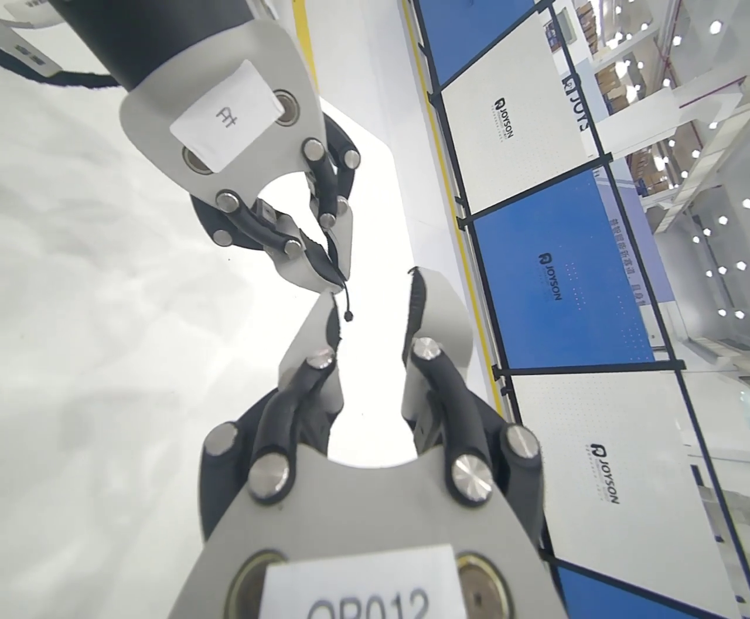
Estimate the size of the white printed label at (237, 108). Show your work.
Actual size ~ 3.8 cm
Edges: (192, 151), (266, 82)
Size in pixels = sqrt((266 - 192)**2 + (151 - 82)**2) = 101 px
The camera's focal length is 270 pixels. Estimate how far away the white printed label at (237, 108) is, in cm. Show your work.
Depth = focal length * actual size / size in pixels = 270 * 3.8 / 101 = 10.2 cm
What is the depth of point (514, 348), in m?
2.071
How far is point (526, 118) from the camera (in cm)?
211.4
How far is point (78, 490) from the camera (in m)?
0.182
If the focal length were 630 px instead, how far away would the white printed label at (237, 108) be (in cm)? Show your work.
Depth = focal length * actual size / size in pixels = 630 * 3.8 / 101 = 23.7 cm
